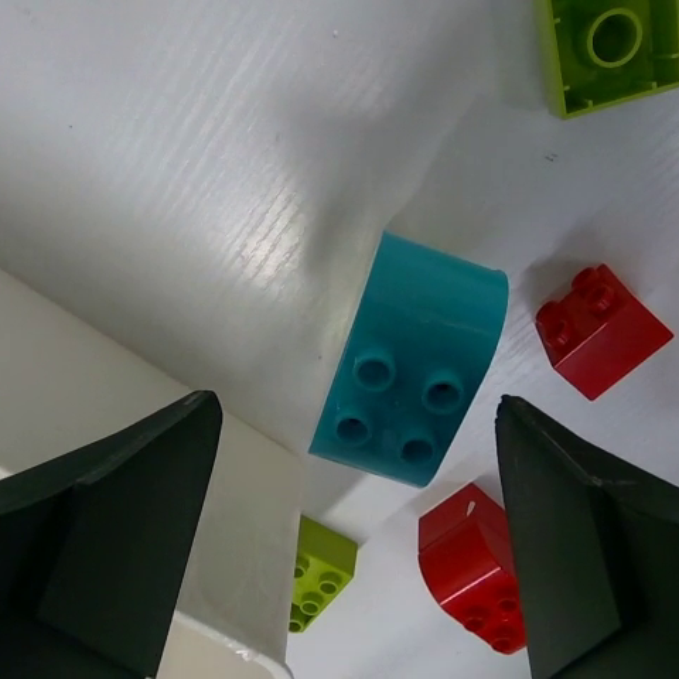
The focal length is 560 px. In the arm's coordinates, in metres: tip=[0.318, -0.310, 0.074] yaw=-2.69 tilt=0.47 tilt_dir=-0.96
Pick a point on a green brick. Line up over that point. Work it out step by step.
Green brick: pixel (613, 53)
Where the gripper would land: (349, 406)
Offset right in the image ≈ 0.065 m
Offset up in the image ≈ 0.088 m
Image right, in the arm's axes = (cos(yaw), sin(yaw)) = (cos(-2.69), sin(-2.69)) = (-0.900, -0.436)
Image up, in the arm's axes = (-sin(yaw), cos(yaw)) = (0.436, -0.900)
Move = offset right × image right + offset up × image up = 0.065 × (-0.900, -0.436) + 0.088 × (0.436, -0.900) = (-0.020, -0.108) m
New position = tip + move = (0.318, -0.310) + (-0.020, -0.108) = (0.298, -0.418) m
Length of the move = √((-0.020)² + (-0.108)²) = 0.110 m
Lined up before moving (within 0.02 m)? 0.110 ≥ 0.02, so no
